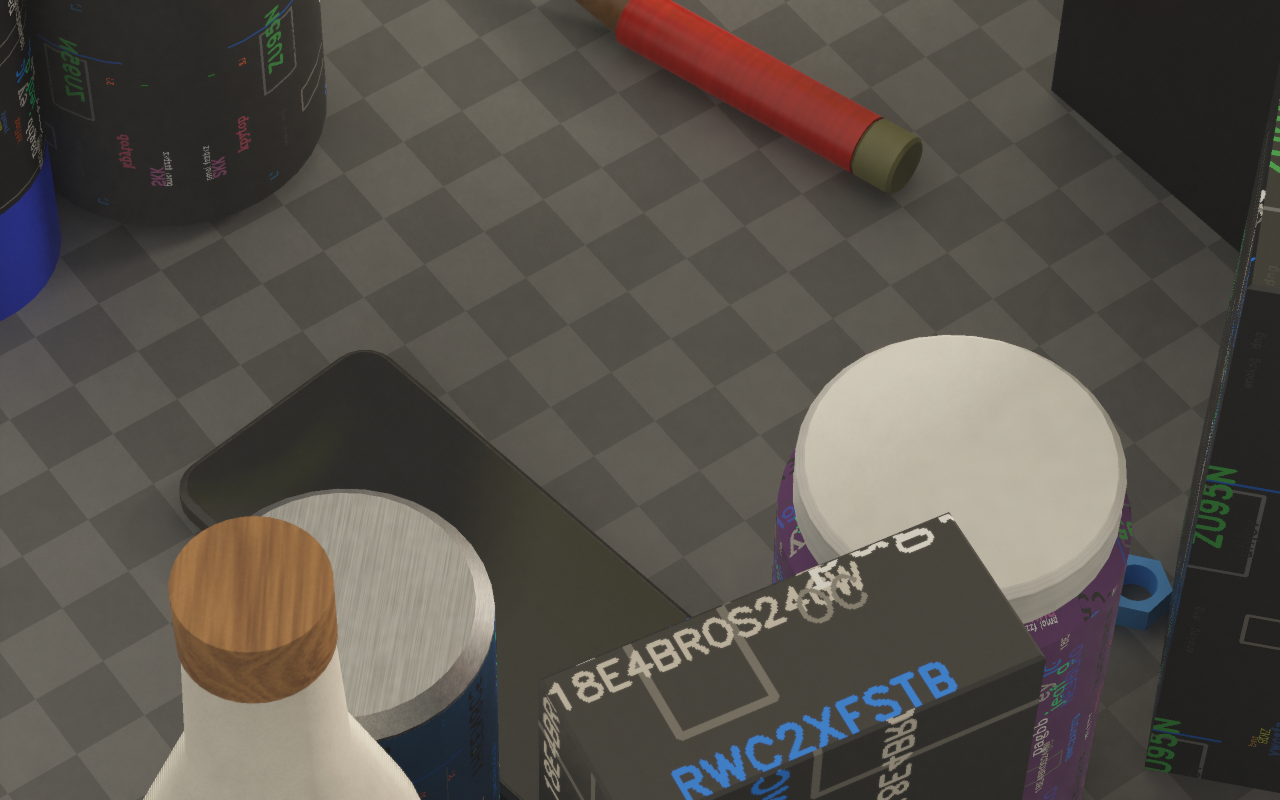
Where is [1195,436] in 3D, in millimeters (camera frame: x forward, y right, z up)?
(1056, 143, -9)

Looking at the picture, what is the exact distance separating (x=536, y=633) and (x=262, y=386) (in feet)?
0.358

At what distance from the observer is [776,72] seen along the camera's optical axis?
3.627 feet

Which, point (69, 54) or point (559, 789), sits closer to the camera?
point (559, 789)

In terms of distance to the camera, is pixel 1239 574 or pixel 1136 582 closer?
pixel 1239 574

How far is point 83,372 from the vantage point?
1.063 metres

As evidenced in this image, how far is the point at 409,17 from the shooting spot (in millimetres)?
1139

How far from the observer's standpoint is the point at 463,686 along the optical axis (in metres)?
0.866

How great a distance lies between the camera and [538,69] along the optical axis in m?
1.128

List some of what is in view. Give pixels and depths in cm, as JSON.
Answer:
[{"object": "nut", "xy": [1154, 584], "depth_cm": 102.1}]

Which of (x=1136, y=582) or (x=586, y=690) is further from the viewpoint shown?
(x=1136, y=582)

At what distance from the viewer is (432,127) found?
43.89 inches

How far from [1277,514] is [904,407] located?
0.087m

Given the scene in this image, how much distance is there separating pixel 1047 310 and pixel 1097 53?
0.073 m

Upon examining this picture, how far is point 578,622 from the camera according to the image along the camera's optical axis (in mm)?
1008

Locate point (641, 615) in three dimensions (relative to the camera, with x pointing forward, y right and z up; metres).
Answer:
(1.010, 0.000, -0.053)

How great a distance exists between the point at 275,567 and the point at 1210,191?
41.4cm

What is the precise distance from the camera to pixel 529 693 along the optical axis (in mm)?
996
